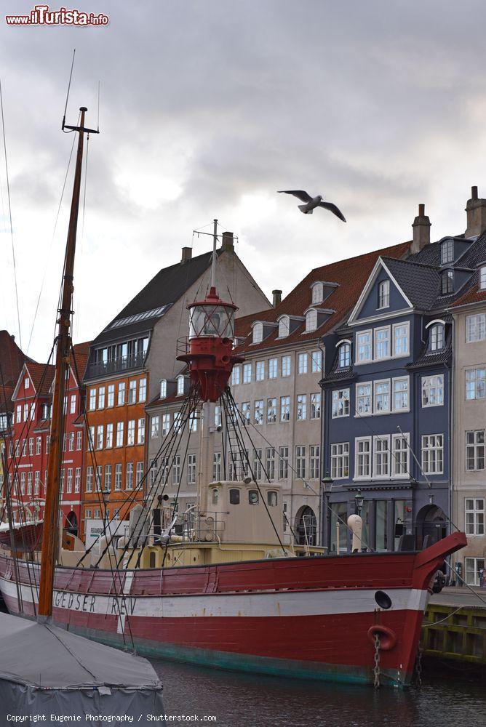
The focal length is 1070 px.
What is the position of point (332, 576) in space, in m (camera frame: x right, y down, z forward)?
(2.32, 5.54, 28.00)

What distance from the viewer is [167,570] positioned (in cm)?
3291

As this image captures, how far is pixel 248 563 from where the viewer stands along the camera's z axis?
2988 centimetres

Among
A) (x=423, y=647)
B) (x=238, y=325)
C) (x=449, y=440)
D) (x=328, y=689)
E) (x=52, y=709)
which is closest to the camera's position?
(x=52, y=709)

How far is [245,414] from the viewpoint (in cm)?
6200

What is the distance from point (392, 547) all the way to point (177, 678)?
2156cm

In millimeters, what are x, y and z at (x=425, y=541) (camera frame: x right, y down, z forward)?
(7878, 7690, 46281)

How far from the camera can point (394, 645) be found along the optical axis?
1064 inches

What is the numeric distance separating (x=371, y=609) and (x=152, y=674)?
11.6 meters

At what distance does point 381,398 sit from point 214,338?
51.1ft

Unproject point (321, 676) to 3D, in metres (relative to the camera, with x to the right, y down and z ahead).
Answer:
(2.05, 8.21, 28.17)

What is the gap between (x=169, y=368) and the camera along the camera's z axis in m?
73.1

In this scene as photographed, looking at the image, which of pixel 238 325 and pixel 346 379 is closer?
pixel 346 379

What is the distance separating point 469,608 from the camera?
31.0m

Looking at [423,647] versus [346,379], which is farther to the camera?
[346,379]

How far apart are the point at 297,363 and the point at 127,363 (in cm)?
2040

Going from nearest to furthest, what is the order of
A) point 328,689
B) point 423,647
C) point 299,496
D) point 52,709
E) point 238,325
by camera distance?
point 52,709 < point 328,689 < point 423,647 < point 299,496 < point 238,325

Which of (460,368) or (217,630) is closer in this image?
(217,630)

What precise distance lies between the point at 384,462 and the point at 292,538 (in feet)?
42.7

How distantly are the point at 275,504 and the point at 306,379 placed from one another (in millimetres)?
21834

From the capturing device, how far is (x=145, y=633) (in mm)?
34031

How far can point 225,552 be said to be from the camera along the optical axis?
33812 mm

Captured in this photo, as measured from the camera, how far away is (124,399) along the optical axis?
75312mm
